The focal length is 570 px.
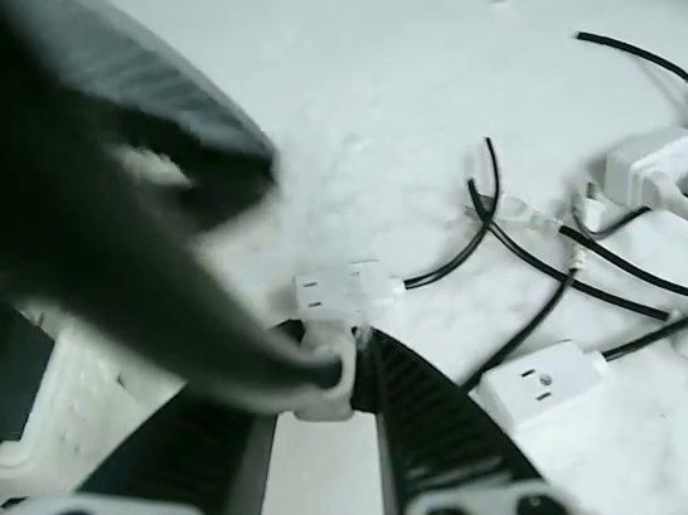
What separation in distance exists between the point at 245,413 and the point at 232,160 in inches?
1.76

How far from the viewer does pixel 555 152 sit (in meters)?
0.348

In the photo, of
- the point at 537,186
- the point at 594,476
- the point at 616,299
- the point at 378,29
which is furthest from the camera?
the point at 378,29

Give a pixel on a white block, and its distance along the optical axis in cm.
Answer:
[650, 170], 30.1 cm

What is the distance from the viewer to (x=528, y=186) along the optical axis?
33.5 centimetres

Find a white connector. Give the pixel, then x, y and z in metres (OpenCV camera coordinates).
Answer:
[342, 290], at (-0.001, 0.017, 0.301)

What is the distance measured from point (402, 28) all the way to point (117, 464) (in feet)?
1.302

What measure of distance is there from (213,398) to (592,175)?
299 millimetres

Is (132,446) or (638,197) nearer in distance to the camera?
(132,446)

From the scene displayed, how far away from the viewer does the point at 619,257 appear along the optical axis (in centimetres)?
29.2

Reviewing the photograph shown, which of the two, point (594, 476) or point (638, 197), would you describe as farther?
point (638, 197)

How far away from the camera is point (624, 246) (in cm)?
30.9

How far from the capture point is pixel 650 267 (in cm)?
30.2

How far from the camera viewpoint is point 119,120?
89mm

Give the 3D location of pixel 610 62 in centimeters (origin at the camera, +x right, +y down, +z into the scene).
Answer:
(18.4, -13.5, 39.0)

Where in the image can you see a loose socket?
[543, 384]

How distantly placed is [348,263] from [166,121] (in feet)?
0.734

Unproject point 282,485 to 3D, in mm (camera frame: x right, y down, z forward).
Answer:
(-27, 99, 250)

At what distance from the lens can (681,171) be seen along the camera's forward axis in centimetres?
31.2

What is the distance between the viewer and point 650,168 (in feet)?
0.990
